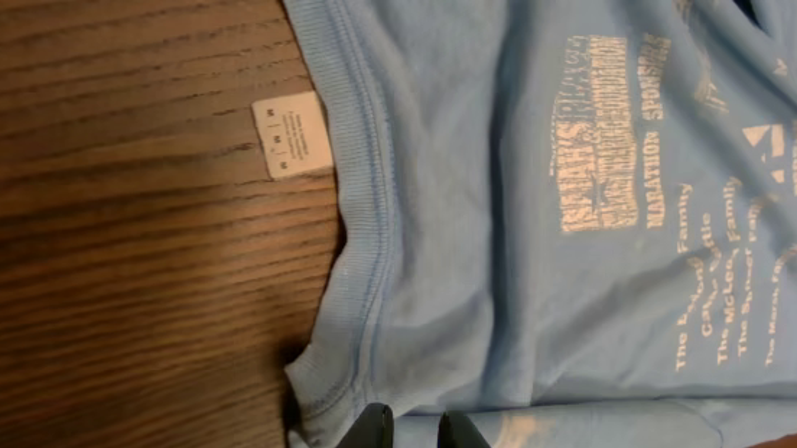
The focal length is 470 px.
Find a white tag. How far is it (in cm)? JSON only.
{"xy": [290, 117], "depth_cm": 15.8}
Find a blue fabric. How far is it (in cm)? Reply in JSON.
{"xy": [601, 288], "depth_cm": 22.9}
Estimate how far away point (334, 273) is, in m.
0.170
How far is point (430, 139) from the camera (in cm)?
18.1
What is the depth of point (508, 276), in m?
0.202
